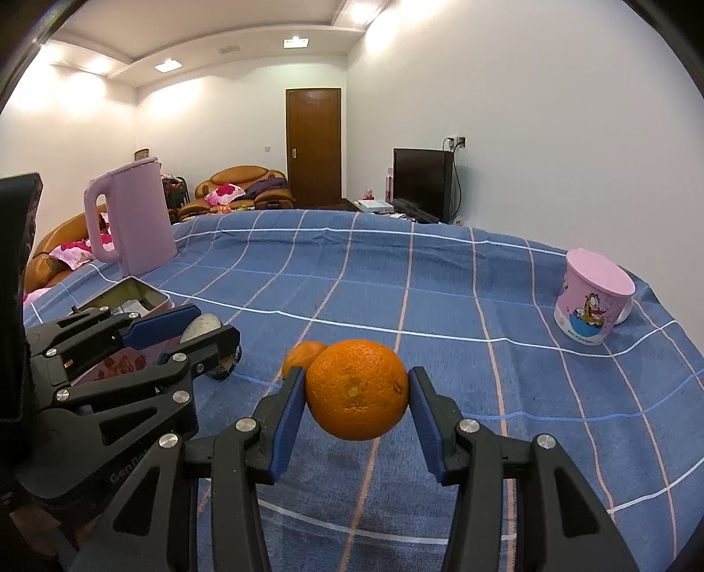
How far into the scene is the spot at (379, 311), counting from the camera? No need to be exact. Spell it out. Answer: twenty-nine centimetres
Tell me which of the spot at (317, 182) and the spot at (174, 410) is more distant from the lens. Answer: the spot at (317, 182)
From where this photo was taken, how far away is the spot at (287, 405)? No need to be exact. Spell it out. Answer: nine centimetres
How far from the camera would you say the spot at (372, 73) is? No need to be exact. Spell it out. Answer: two hundred thirty centimetres
